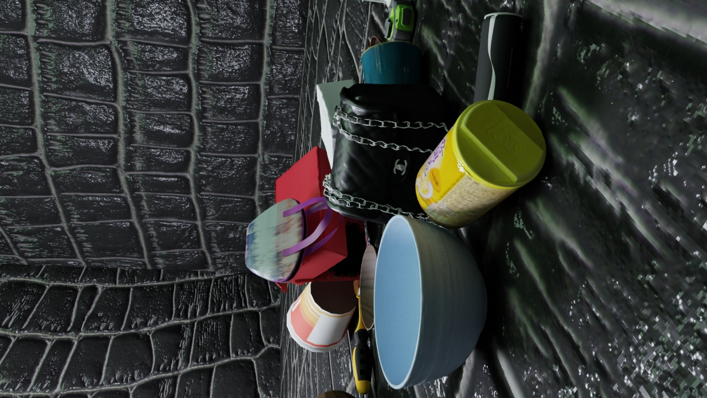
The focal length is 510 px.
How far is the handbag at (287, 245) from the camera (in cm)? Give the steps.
Endpoints: (323, 197), (251, 272)
Physical size ≈ 15.7 cm
Size in pixels = √((323 - 251)² + (272 - 197)²) = 104 px
Depth = focal length × physical size / size in pixels = 510 × 15.7 / 104 = 77.0 cm
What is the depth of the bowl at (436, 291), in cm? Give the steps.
Endpoints: (403, 215), (403, 388)
Physical size ≈ 15.4 cm
Size in pixels = 388 - 215 = 173 px
Depth = focal length × physical size / size in pixels = 510 × 15.4 / 173 = 45.4 cm
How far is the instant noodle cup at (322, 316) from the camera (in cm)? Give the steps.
Endpoints: (287, 313), (353, 312)
Physical size ≈ 12.7 cm
Size in pixels = √((353 - 287)² + (313 - 312)²) = 66 px
Depth = focal length × physical size / size in pixels = 510 × 12.7 / 66 = 98.1 cm
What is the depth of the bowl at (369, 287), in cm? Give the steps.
Endpoints: (370, 245), (365, 328)
Physical size ≈ 11.9 cm
Size in pixels = √((370 - 365)² + (328 - 245)²) = 83 px
Depth = focal length × physical size / size in pixels = 510 × 11.9 / 83 = 73.1 cm
